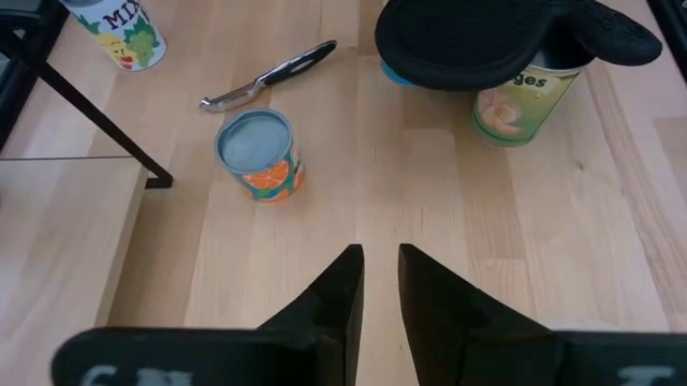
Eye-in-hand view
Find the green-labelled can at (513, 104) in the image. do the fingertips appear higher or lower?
Lower
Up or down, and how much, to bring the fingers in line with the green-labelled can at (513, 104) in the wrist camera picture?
3.0 cm up
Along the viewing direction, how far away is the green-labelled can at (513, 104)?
About 28.3 cm
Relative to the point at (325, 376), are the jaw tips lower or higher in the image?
Higher
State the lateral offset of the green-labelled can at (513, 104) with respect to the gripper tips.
12.6 cm to the right
